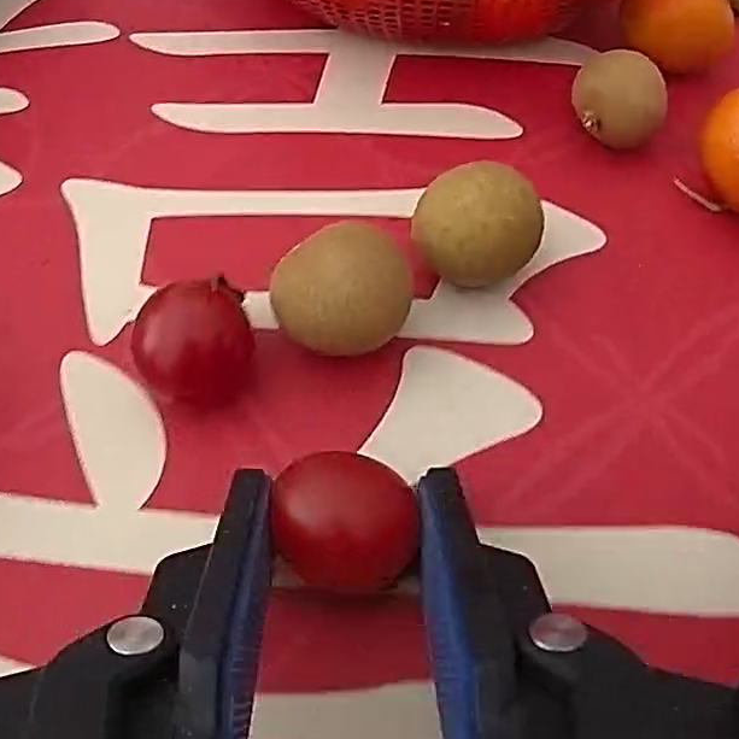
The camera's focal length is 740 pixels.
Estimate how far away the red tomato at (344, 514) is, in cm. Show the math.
Physical span ≈ 2.2 cm
Endpoints: (344, 452), (344, 591)
Apparent span = 591 − 452 = 139 px
Distance from the camera = focal length × physical span ÷ apparent span = 740 × 2.2 ÷ 139 = 11.7 cm
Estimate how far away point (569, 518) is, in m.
0.128
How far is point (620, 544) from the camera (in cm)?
12.4
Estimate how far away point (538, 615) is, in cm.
8.3
